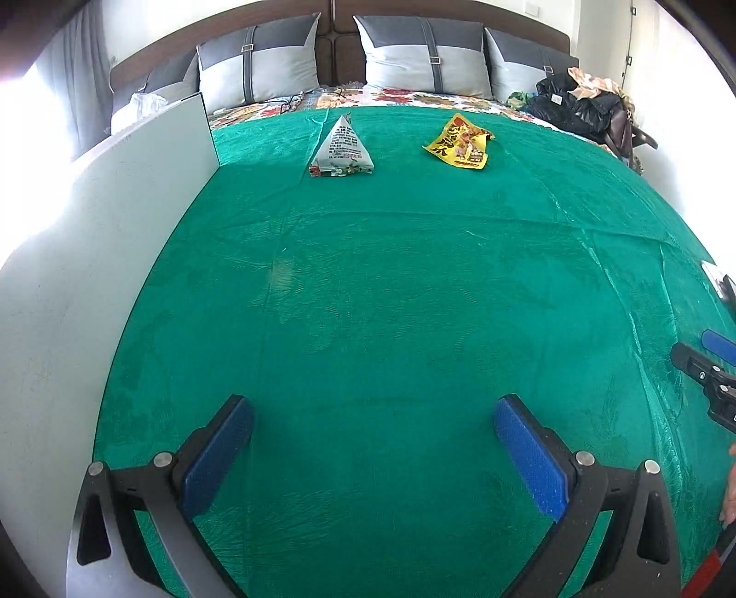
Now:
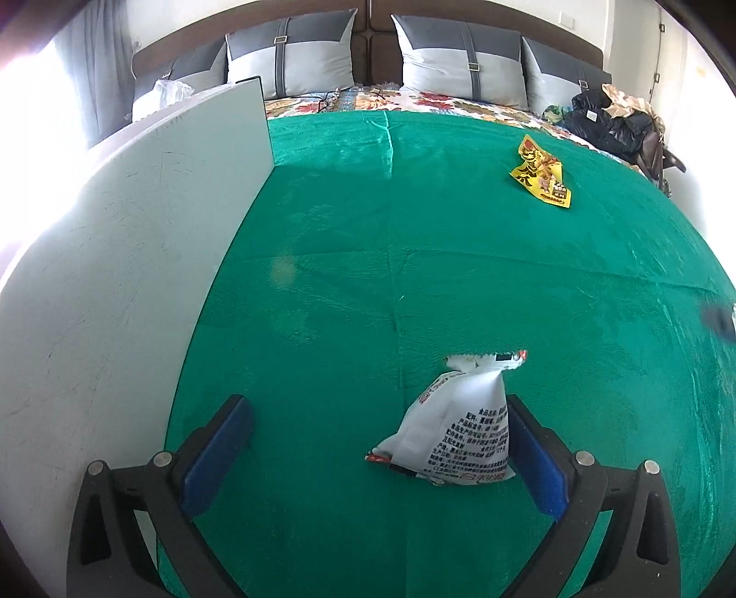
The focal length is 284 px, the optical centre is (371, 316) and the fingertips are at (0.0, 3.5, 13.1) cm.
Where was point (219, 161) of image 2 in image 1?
[164, 166]
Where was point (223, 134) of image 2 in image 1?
[168, 145]
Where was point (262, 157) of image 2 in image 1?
[205, 161]
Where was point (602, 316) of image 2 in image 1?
[495, 254]
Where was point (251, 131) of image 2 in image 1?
[193, 141]
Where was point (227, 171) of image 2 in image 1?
[171, 173]
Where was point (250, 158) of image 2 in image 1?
[191, 162]
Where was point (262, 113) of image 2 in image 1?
[206, 125]
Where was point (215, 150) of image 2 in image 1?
[160, 158]
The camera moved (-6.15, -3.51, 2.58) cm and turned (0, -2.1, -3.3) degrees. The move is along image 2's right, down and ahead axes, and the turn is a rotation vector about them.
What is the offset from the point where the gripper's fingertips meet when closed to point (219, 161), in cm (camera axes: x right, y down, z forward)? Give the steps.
In image 1: (164, 166)
Lens distortion: too large to triangulate
Depth by eye: about 14.4 cm
Right of the camera: about -9.8 cm
Down from the camera: about -10.0 cm
From the fingertips = (right, down, depth) - fingertips = (-9.8, -10.0, 14.4) - (0.0, 3.5, 13.1) = (-9.8, -13.5, 1.3) cm
Between the fingers? no
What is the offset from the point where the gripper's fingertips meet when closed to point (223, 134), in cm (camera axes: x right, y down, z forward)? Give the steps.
In image 1: (168, 145)
Lens distortion: too large to triangulate
Depth by eye: about 14.1 cm
Right of the camera: about -9.8 cm
Down from the camera: about -12.1 cm
From the fingertips = (right, down, depth) - fingertips = (-9.8, -12.1, 14.1) - (0.0, 3.5, 13.1) = (-9.8, -15.6, 1.0) cm
Between the fingers? no
